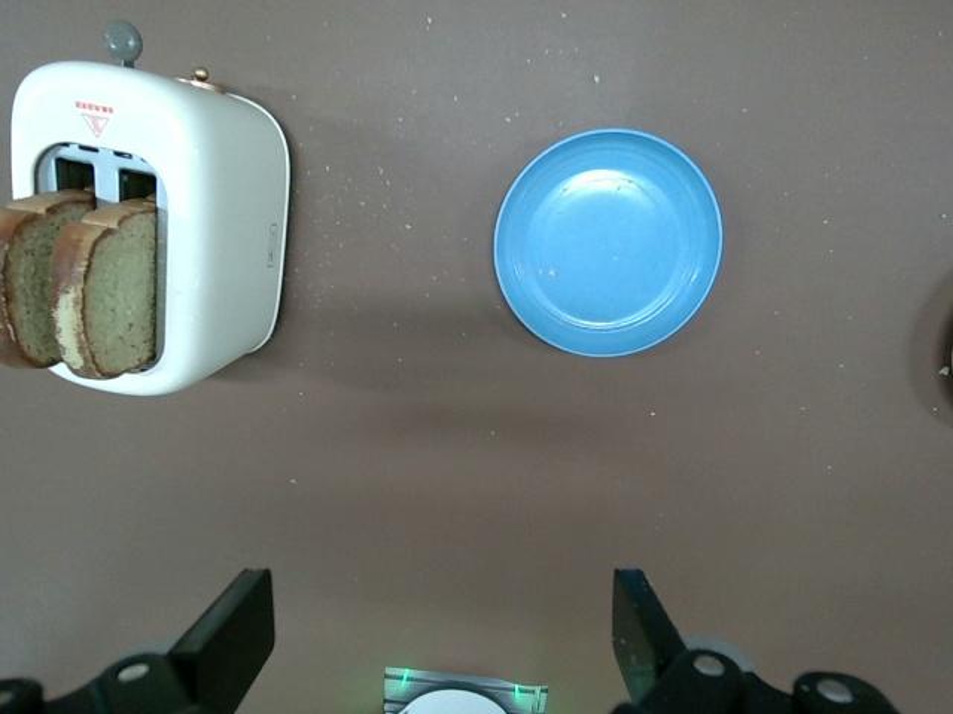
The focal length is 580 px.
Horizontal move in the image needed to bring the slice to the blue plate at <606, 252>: right.
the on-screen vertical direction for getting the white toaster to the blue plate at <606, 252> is down
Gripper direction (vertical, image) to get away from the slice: down.
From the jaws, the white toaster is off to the left as seen in the photo.
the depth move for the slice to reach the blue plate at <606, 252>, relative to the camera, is farther
